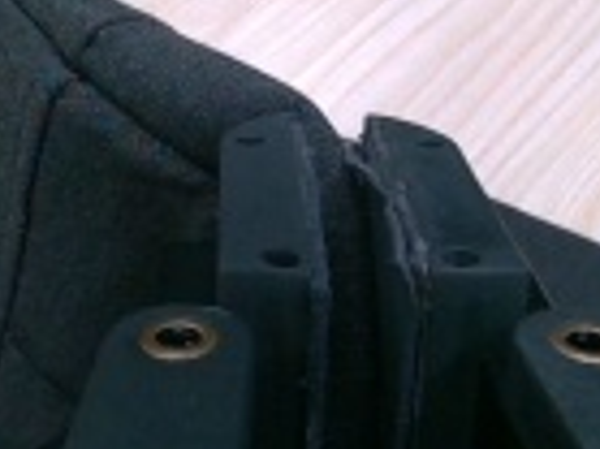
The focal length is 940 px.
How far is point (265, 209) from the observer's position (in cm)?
9.0

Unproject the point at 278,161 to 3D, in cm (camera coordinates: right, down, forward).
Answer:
(-0.2, -0.7, 10.1)

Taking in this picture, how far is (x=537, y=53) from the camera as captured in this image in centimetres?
35.9

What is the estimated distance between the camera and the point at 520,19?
36.8cm

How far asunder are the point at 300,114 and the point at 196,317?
5.0 cm

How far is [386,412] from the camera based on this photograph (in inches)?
3.56

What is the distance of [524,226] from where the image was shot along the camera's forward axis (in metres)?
0.311

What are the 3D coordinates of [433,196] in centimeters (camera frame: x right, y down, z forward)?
(1.3, -0.3, 9.5)

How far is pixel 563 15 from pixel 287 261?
317mm

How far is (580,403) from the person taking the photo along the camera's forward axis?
68mm

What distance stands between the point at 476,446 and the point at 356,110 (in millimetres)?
259

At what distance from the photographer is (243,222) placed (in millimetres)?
88

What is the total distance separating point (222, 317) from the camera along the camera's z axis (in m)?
0.075

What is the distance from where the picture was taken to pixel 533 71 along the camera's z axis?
0.354 metres

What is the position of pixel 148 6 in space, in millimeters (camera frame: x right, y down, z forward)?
(-59, -84, 355)
